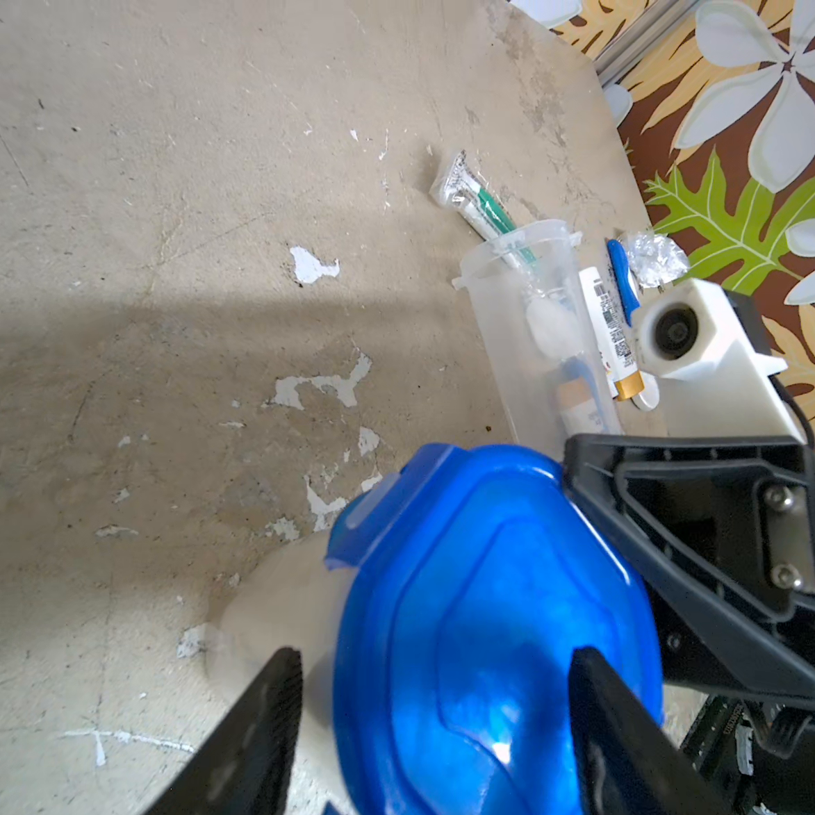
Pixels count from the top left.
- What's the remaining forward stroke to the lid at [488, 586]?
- 0.4 inches
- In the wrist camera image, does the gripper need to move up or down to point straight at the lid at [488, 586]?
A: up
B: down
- A
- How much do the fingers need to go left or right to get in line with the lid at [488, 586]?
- Right: 0.4 inches
